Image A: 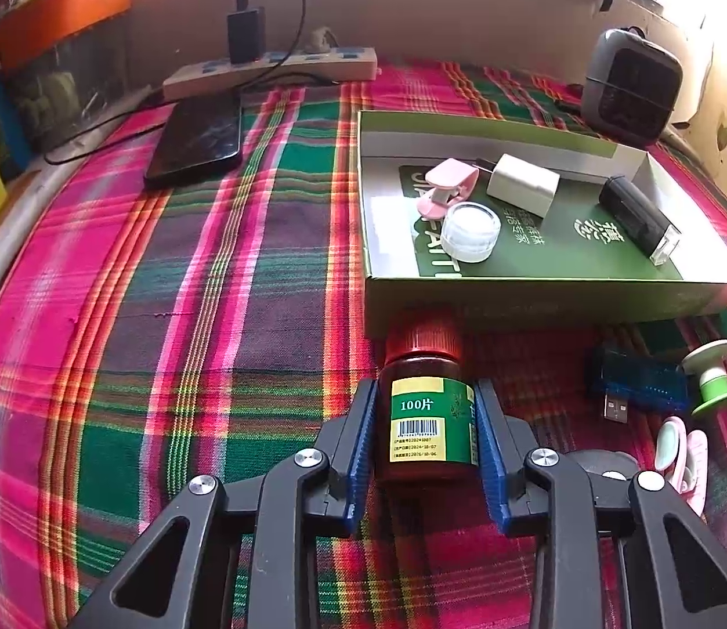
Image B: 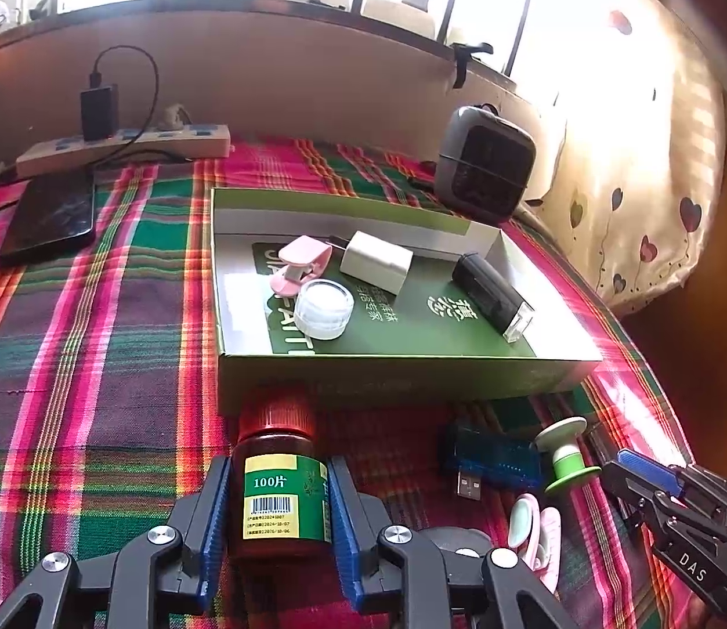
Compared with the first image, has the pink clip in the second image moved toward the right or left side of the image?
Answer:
left
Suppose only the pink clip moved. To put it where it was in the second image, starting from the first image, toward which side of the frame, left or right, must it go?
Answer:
left
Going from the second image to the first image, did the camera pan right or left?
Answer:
left
